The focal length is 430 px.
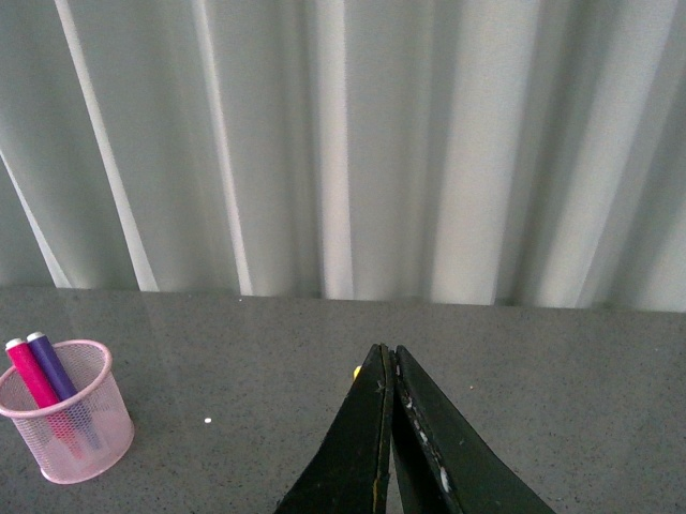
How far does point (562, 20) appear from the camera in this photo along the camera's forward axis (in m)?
0.460

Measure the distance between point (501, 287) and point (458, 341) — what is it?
0.127 metres

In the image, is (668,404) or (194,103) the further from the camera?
(194,103)

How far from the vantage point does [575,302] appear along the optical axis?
0.607 meters

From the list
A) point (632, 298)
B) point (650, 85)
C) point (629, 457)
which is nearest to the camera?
point (629, 457)

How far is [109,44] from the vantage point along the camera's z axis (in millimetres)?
485

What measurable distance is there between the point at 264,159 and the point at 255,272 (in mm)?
173

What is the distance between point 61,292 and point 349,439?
74.7 cm

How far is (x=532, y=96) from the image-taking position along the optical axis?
19.13 inches

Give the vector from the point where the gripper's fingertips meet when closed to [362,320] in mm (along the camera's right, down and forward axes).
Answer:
(19, 59, 496)

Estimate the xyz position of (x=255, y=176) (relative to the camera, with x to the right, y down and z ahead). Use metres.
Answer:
(-0.115, -0.112, 0.557)

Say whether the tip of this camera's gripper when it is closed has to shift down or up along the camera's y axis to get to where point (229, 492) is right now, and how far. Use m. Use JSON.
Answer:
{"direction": "down", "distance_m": 0.183}

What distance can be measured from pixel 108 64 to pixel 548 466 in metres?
0.635

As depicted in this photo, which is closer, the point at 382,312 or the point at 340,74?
the point at 340,74

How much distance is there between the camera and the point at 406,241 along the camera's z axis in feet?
2.028

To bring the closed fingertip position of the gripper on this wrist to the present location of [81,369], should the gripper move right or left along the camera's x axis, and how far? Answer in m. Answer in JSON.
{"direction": "left", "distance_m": 0.263}

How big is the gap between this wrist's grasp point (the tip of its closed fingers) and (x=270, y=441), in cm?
36.7

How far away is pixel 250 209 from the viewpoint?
22.71 inches

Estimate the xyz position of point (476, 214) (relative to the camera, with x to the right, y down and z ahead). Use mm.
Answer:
(169, -61, 543)

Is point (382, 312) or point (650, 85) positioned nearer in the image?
point (650, 85)

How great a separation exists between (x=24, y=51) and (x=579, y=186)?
69.6cm

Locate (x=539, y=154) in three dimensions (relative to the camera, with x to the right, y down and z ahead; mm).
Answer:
(253, -139, 547)

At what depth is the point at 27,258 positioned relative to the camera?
69.1cm

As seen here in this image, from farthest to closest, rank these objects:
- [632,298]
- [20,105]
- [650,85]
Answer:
[632,298]
[20,105]
[650,85]

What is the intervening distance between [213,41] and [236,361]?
1.208ft

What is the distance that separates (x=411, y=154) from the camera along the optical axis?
0.550 m

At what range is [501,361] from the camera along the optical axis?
518mm
